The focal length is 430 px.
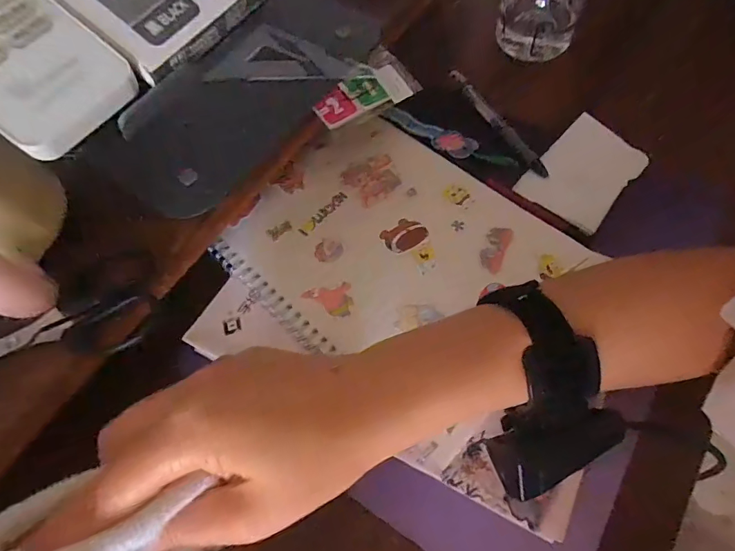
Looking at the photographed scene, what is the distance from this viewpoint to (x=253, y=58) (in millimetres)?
333

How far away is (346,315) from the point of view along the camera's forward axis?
0.280 m

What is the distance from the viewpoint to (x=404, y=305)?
10.85 inches

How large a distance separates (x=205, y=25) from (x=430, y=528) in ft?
1.059

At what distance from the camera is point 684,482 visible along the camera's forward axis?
23.3cm

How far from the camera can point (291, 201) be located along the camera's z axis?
1.053 feet

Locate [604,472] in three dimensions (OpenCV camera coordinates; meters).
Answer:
(0.148, 0.123, 0.256)

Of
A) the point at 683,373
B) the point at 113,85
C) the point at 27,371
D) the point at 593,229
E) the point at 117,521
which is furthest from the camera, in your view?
the point at 593,229

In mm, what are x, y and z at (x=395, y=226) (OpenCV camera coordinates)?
(21, -35, 302)

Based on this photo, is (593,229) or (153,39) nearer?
(153,39)

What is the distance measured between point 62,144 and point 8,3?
5.8 cm

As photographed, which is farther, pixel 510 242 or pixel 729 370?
pixel 510 242

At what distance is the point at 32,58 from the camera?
18.5 centimetres

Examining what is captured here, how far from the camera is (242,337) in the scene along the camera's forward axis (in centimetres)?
30.1

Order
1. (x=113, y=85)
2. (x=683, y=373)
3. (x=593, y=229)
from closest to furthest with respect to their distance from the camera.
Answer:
(x=113, y=85), (x=683, y=373), (x=593, y=229)

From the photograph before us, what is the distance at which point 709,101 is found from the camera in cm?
37.0

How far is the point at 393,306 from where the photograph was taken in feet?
0.906

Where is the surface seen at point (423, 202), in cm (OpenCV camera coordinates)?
(4.2, -5.4, 31.2)

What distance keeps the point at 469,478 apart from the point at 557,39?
1.246 feet

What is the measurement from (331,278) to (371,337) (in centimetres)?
5.1

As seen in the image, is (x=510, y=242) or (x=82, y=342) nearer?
(x=82, y=342)

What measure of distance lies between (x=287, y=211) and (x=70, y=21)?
0.154m

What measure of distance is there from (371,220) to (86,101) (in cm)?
17.0
